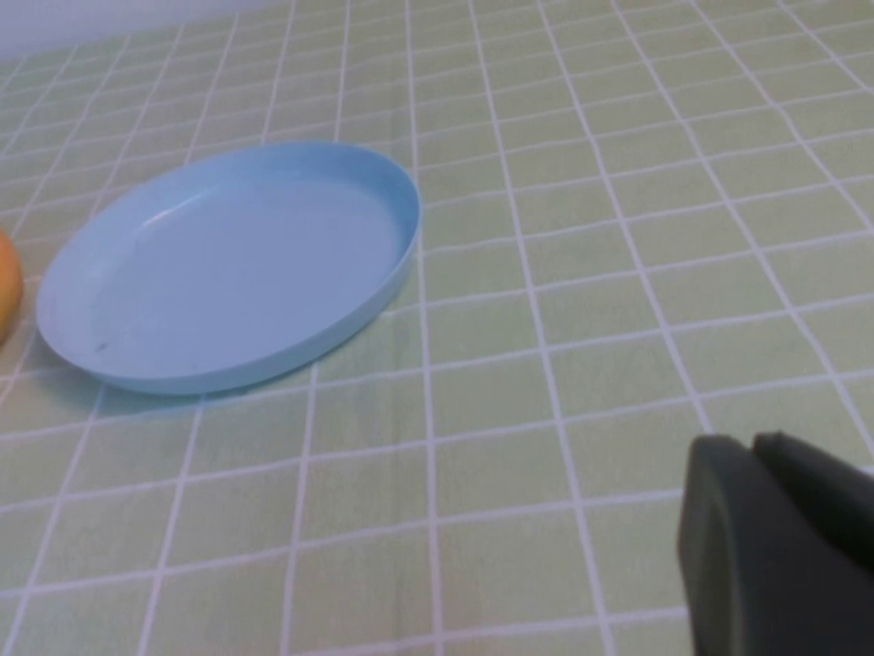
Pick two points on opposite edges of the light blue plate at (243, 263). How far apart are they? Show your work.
Actual size ≈ 17.9 cm
Opposite edges: (42, 333), (419, 207)
Apparent size = √((419 - 42)² + (333 - 207)²) = 397 px
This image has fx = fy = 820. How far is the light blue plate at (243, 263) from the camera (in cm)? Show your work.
Depth = focal length · actual size / apparent size = 820 · 17.9 / 397 = 37.0 cm
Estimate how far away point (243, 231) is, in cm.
42.4
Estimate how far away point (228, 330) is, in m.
0.366
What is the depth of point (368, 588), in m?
0.262
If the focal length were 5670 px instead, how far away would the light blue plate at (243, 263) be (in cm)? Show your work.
Depth = focal length · actual size / apparent size = 5670 · 17.9 / 397 = 255.6 cm
